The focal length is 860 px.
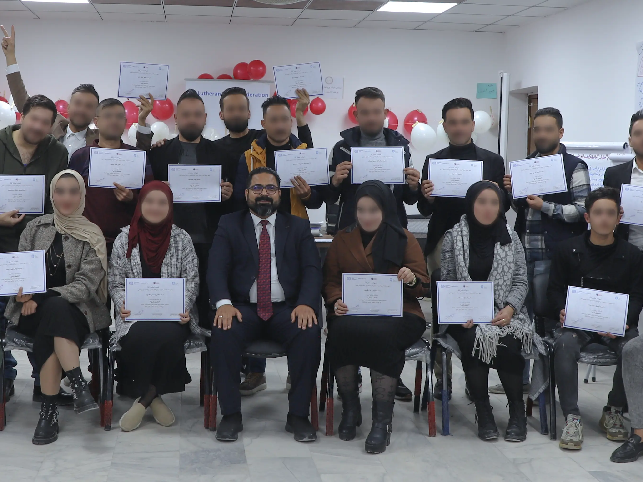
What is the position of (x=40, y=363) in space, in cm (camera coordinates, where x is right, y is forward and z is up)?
(-134, 405, -58)

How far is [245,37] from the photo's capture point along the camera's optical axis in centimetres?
903

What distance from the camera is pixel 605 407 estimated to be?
14.3 ft

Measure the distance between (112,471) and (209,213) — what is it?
1563 mm

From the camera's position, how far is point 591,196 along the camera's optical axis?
14.0ft

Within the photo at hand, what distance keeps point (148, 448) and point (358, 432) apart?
3.36 feet

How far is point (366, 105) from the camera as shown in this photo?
467 cm

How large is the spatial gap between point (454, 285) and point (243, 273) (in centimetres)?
102

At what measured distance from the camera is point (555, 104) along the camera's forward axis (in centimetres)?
820

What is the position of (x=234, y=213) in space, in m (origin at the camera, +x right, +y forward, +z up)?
(-0.43, 4.29, 0.14)

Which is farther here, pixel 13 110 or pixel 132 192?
pixel 13 110

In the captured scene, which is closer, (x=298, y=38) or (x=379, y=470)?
(x=379, y=470)

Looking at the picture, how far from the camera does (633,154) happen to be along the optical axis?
214 inches

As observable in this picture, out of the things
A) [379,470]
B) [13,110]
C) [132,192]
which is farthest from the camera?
[13,110]

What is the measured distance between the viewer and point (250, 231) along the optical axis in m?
4.25

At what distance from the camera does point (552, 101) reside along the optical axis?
326 inches

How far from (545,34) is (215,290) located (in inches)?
217

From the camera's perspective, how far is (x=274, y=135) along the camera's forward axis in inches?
178

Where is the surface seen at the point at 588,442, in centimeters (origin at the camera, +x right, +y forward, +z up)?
(127, 419, -97)

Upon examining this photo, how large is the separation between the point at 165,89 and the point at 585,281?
2.47 m

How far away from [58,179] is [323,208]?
5.18 m

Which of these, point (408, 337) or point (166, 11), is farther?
point (166, 11)

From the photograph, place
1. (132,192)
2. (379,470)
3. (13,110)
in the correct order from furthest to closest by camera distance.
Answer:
(13,110), (132,192), (379,470)
